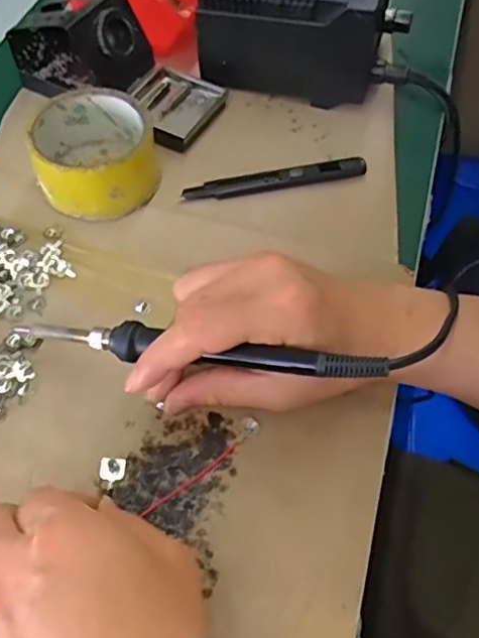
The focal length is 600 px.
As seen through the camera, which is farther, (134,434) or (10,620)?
(134,434)

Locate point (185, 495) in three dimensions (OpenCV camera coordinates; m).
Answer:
(-0.029, 0.095, 0.324)

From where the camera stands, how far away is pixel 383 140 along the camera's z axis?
1.539ft

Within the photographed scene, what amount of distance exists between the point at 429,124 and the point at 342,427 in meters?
0.29

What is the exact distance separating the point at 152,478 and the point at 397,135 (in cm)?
33.0

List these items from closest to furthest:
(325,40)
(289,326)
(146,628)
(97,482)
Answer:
(146,628)
(289,326)
(97,482)
(325,40)

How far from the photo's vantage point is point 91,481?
32.5cm

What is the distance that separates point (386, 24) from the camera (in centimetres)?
48.1

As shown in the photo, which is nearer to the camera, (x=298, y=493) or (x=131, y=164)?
(x=298, y=493)

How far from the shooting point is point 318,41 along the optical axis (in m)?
0.45

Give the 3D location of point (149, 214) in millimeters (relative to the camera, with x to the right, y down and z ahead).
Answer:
(-64, -75, 427)

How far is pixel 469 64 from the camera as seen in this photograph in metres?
1.06

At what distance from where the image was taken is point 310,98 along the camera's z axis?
0.50m

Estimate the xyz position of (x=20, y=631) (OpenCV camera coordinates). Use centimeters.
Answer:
(-8.0, 11.4, 22.0)

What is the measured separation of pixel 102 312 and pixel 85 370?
4.1 cm

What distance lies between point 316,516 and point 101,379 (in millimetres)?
147

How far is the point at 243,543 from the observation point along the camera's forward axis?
31.2 centimetres

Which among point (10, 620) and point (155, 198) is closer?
point (10, 620)

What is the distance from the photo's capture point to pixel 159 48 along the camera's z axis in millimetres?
513

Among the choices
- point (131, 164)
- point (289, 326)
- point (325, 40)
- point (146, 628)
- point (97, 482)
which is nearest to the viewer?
point (146, 628)

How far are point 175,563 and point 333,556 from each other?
9.8 centimetres

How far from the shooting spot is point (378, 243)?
1.385ft

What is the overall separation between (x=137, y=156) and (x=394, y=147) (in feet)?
0.67
